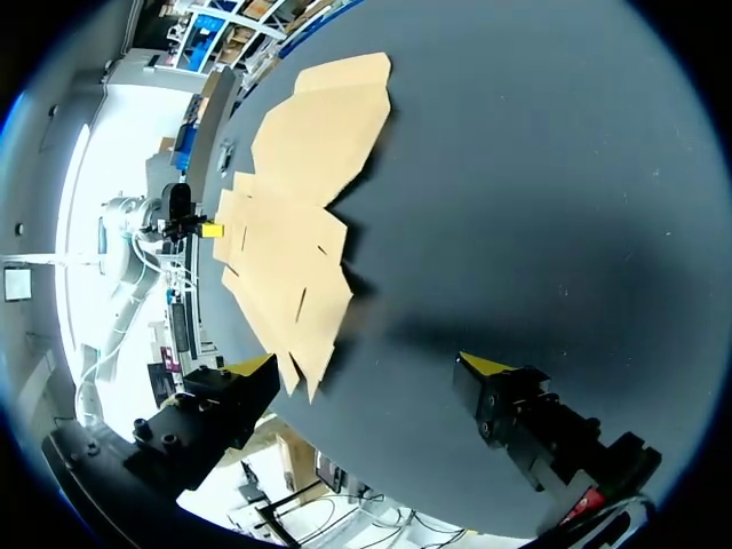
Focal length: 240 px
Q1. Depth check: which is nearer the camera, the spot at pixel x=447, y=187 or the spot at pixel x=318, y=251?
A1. The spot at pixel x=447, y=187, by the look of it.

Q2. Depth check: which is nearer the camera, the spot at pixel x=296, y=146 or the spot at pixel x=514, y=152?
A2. The spot at pixel x=514, y=152, by the look of it.

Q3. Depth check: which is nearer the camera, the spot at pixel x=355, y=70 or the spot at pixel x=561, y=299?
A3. The spot at pixel x=561, y=299, by the look of it.

